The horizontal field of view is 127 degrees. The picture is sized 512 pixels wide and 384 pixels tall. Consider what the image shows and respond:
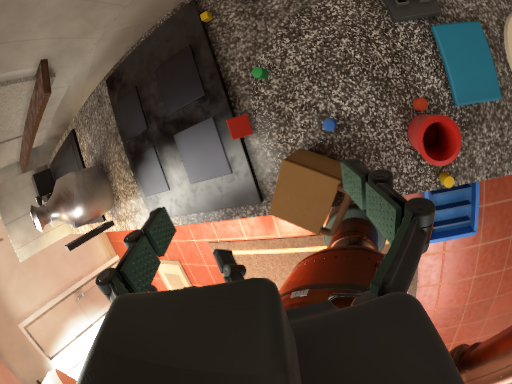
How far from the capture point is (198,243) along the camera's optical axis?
237.1cm

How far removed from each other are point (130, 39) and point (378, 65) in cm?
138.0

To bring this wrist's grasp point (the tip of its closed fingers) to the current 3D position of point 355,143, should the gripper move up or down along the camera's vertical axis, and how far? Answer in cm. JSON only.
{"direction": "up", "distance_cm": 12.5}

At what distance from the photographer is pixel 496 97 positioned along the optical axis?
0.30 metres

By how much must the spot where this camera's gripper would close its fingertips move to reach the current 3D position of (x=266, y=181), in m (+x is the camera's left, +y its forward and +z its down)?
(-0.033, 0.503, -0.035)

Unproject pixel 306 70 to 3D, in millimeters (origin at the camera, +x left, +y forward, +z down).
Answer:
(-126, 513, -303)

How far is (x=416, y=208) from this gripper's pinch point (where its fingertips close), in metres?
0.11

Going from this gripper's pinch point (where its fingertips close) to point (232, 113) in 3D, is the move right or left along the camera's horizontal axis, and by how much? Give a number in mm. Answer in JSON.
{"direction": "left", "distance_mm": 64}

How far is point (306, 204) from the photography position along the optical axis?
491 millimetres

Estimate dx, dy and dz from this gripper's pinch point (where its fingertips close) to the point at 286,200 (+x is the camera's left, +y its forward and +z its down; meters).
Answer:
(-0.070, 0.336, 0.014)

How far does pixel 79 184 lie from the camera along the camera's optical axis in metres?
0.92

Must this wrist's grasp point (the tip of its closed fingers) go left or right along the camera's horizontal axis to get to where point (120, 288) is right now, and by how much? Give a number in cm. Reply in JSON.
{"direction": "left", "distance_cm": 6.5}

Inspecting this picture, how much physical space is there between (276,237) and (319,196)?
147.9 centimetres

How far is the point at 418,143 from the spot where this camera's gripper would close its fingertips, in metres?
0.37

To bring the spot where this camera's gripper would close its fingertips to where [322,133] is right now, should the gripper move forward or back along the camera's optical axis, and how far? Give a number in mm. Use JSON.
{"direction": "forward", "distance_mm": 384}

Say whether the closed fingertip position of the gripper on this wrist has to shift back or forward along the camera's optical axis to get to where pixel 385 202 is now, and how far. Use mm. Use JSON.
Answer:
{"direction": "back", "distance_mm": 69}

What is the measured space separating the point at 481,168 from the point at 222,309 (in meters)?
0.69

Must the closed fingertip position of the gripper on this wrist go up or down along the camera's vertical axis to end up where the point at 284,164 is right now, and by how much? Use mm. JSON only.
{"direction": "up", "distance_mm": 62}

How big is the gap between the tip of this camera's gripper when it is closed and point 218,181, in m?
0.57

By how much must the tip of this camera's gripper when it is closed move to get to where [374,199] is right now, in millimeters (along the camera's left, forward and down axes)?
(-68, -55, -1)
